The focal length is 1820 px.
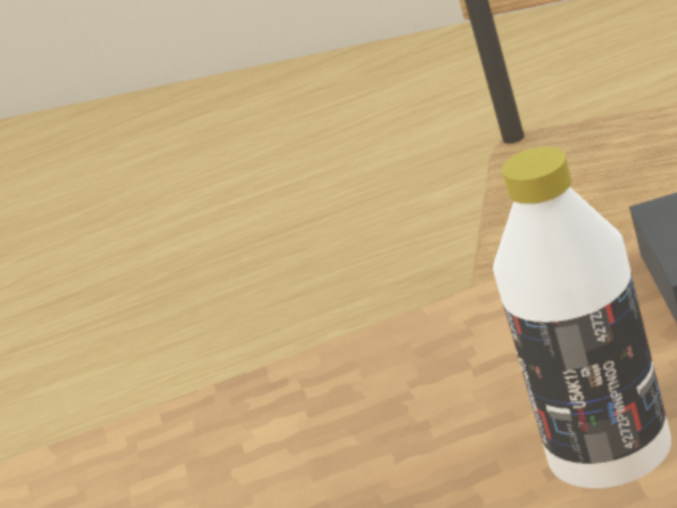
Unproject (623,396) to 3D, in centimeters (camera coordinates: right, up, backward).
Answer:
(13.5, -6.8, -86.6)

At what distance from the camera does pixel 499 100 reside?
220.0 centimetres

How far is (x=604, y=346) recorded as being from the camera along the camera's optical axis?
2.792ft

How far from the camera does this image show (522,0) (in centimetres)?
214.2

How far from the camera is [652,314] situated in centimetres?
100.6

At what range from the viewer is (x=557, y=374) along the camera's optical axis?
860 millimetres

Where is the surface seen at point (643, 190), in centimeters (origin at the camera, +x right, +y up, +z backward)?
(34.0, 7.1, -204.1)

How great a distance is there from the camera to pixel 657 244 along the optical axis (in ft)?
3.284

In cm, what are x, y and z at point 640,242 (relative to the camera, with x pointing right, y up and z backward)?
(17.2, 0.6, -104.2)

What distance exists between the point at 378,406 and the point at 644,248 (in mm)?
176

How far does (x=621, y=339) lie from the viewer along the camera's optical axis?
855mm

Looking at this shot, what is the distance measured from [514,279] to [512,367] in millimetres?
163

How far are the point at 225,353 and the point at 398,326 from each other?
1857 millimetres

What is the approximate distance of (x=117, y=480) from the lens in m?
1.014

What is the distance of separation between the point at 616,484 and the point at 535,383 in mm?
66

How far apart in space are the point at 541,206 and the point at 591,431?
0.117 meters

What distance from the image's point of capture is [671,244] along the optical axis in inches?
39.26
